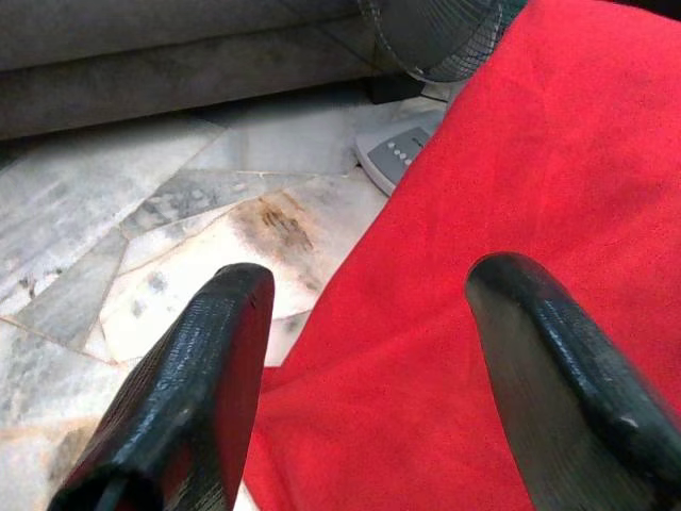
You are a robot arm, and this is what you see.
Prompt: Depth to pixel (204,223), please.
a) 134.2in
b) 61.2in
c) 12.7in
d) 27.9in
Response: d

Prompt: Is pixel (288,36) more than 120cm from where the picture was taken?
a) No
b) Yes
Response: a

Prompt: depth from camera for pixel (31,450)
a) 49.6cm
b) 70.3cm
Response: a

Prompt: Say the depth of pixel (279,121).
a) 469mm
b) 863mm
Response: b

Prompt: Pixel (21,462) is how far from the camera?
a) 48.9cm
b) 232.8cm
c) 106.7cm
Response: a

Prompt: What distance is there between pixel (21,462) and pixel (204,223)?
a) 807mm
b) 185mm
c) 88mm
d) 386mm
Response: d

